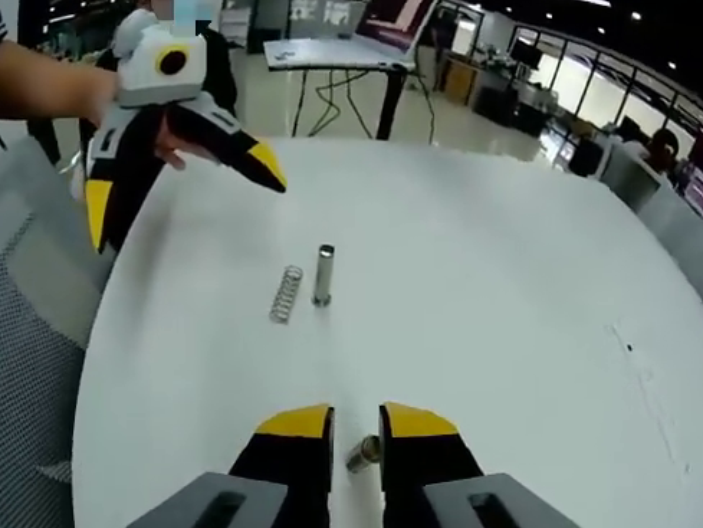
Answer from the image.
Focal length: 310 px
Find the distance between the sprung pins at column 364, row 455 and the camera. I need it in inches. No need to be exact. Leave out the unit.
5
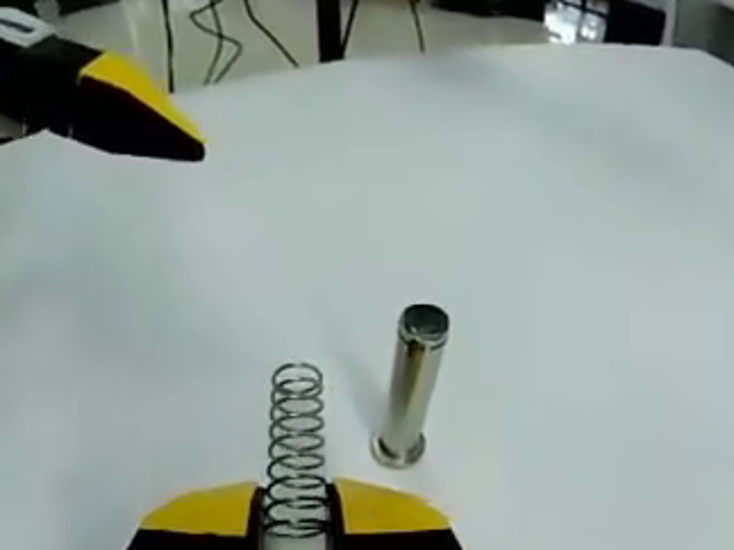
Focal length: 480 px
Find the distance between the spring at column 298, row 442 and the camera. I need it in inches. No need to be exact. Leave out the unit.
6
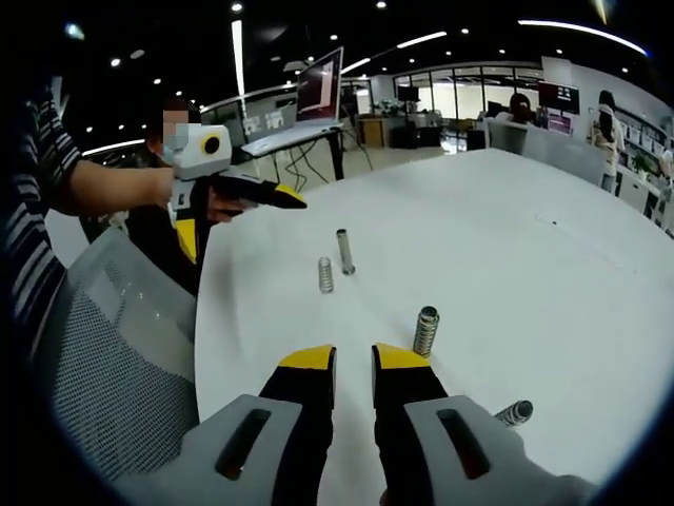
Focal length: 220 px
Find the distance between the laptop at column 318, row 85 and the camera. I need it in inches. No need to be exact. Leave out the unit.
23
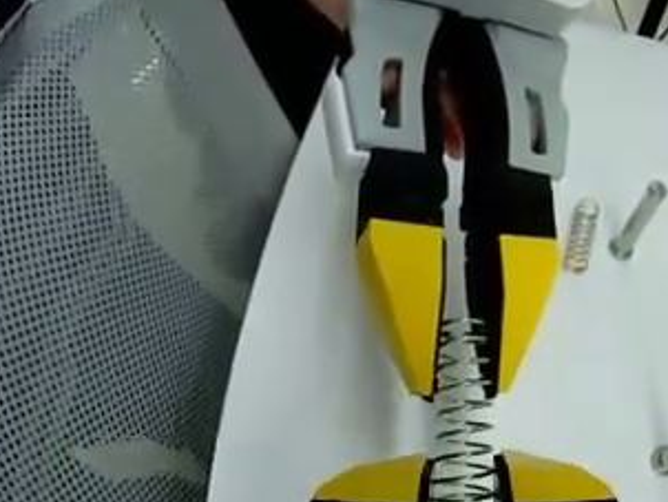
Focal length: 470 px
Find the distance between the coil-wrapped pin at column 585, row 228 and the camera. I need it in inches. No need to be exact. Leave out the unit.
10
